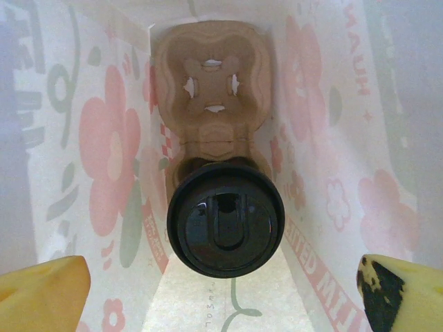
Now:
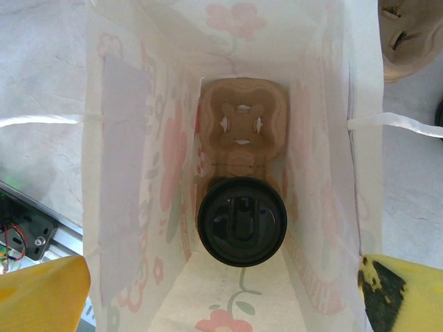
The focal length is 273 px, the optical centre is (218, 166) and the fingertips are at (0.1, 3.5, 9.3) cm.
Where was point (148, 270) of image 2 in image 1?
[92, 329]
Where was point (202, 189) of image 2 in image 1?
[172, 176]
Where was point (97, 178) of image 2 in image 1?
out of view
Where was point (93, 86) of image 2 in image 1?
out of view
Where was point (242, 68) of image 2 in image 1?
[204, 6]
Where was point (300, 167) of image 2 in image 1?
[301, 138]
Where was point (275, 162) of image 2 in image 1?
[261, 132]
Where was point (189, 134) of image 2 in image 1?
[141, 110]
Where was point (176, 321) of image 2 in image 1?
out of view
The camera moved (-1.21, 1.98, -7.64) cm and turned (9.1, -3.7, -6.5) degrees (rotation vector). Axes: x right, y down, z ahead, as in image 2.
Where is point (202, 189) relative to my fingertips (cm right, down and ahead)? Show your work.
Same point in image 1: (172, 176)
Lens distortion: small
With the camera's turn undone = (172, 176) rotated by (-9.1, 3.7, 6.5) degrees = (186, 215)
Disparity in y = 215 - 189 = 26 px
Pixels from centre = 215 - 166 = 49 px
Depth = (focal length × move down - pixels from centre × move ahead) / disparity = (273 × 1.98 - 49 × (-7.64)) / 26 = (540.54 - (-374.36)) / 26 = 914.9 / 26 = 35.2 cm
Right of the camera = (x - centre x) × depth / focal length = (202 - 218) × 35.2 / 273 = -2.1 cm
Down from the camera = (y - centre y) × depth / focal length = (189 - 166) × 35.2 / 273 = 3.0 cm
Offset = (right, down, depth) - fingertips = (-2.1, 3.0, 35.2) - (0.1, 3.5, 9.3) = (-2.2, -0.5, 25.9) cm
If I closed now, would that point be between the fingertips? no
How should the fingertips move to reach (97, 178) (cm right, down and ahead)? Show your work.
Same point in image 1: out of view, so can't triangulate
Depth by eye ≈ 13.5 cm
Right of the camera = (x - centre x) × depth / focal length = (97 - 218) × 13.5 / 273 = -6.0 cm
Down from the camera = (y - centre y) × depth / focal length = (178 - 166) × 13.5 / 273 = 0.6 cm
Offset = (right, down, depth) - fingertips = (-6.0, 0.6, 13.5) - (0.1, 3.5, 9.3) = (-6.1, -2.9, 4.2) cm
If I closed now, would that point be between the fingertips? no
